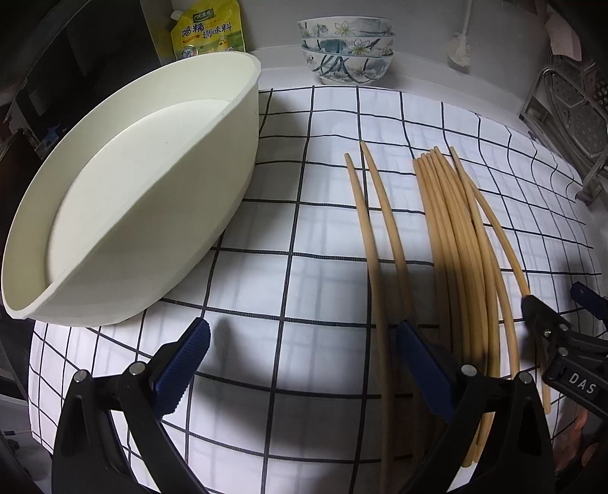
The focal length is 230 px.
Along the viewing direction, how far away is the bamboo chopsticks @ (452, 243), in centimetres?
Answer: That's 13.3 centimetres.
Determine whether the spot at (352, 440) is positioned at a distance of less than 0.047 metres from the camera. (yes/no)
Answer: no
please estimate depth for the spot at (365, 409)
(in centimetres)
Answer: About 9.7 centimetres from the camera.
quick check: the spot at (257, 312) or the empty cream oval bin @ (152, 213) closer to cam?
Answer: The empty cream oval bin @ (152, 213), I think.
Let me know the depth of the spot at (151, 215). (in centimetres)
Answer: Its depth is about 7.1 centimetres.
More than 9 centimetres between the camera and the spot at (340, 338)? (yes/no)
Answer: yes
